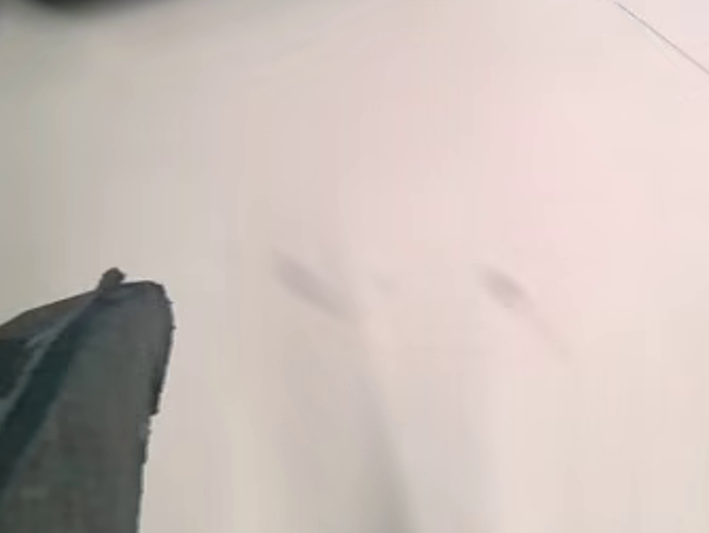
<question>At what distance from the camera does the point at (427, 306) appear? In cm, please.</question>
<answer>Around 19.9 centimeters.</answer>
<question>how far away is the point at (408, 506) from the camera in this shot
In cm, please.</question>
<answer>Around 16.7 centimeters.</answer>
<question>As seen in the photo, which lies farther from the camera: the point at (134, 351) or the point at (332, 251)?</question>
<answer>The point at (332, 251).</answer>
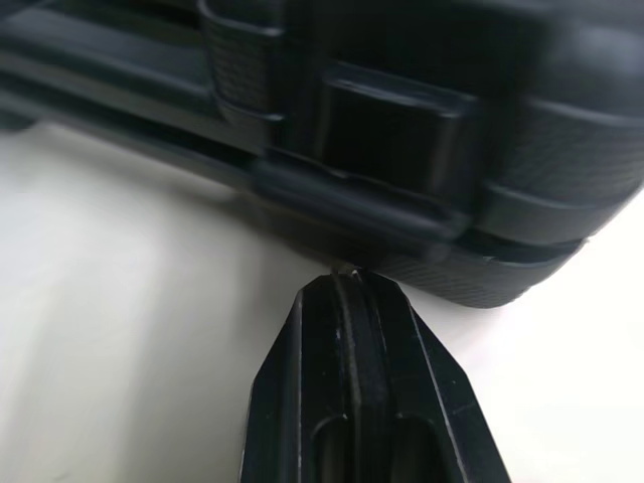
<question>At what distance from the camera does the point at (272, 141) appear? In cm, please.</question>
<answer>Around 6.5 centimeters.</answer>
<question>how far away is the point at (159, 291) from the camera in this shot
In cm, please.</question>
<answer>Around 9.7 centimeters.</answer>
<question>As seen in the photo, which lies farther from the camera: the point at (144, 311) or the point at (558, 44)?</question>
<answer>The point at (144, 311).</answer>
